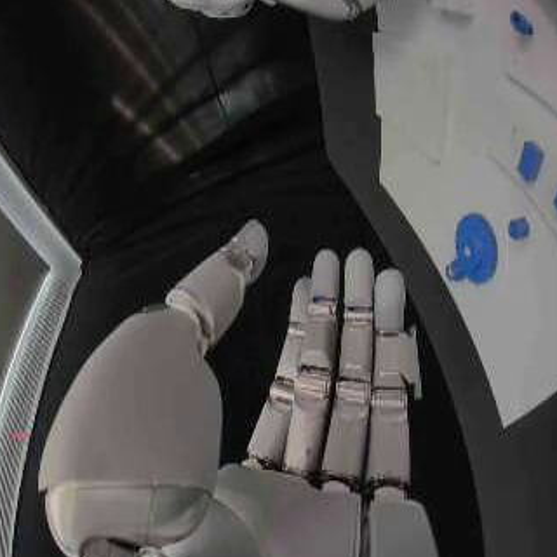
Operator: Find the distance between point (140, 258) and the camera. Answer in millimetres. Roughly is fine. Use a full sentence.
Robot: From where the picture was taken, point (140, 258) is about 1035 millimetres away.
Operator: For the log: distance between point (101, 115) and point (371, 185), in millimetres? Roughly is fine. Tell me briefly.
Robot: The straight-line distance between point (101, 115) and point (371, 185) is 1178 millimetres.
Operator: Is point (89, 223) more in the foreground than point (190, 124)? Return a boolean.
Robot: false
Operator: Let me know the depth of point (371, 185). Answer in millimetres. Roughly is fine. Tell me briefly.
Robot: The z-distance from the camera to point (371, 185) is 524 millimetres.
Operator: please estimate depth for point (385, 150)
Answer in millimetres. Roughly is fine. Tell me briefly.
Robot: Point (385, 150) has a depth from the camera of 390 millimetres.
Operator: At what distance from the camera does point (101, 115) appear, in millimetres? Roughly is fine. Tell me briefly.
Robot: The image puts point (101, 115) at a depth of 862 millimetres.
